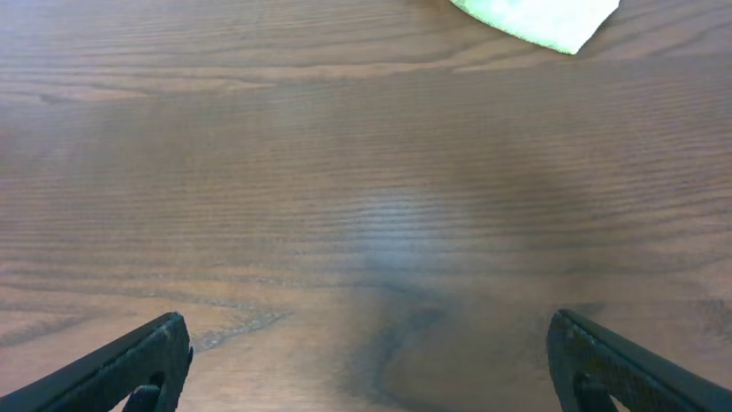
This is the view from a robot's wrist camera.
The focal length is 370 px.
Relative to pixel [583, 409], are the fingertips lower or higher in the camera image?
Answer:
higher
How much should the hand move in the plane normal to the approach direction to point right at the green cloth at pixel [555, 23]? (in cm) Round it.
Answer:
15 to the right; 8 up
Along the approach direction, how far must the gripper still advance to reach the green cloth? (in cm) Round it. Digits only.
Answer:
25
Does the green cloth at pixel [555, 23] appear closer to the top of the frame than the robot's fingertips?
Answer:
yes
